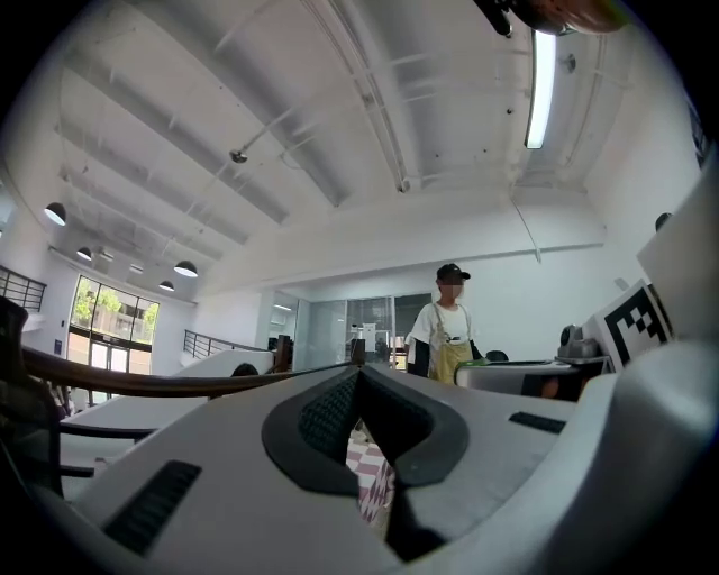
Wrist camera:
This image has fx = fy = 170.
[INFO] nearer item, pixel (348,179) vs pixel (404,312): pixel (348,179)
[INFO] viewer distance to pixel (282,148): 1.7 metres
[INFO] which nearer pixel (334,357) vs pixel (275,242): pixel (275,242)
[INFO] pixel (276,267) distance from lens: 3.1 metres
[INFO] pixel (314,358) distance to camera: 4.3 metres
[INFO] dist pixel (276,267) to pixel (334,357): 2.6 metres
[INFO] Euclidean pixel (282,148)–pixel (314,358): 4.6 metres
